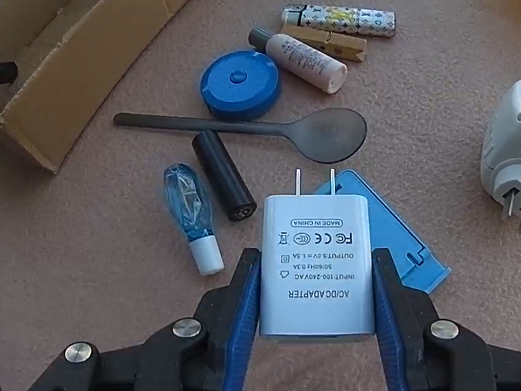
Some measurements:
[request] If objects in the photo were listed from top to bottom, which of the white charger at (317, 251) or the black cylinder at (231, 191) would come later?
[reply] the white charger
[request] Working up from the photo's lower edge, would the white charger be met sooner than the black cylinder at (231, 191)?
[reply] yes
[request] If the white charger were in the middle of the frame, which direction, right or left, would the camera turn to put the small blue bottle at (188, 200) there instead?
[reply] left
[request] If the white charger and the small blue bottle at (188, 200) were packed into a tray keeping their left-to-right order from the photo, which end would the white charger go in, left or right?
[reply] right
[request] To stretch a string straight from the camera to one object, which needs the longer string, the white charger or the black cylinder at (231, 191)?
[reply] the black cylinder
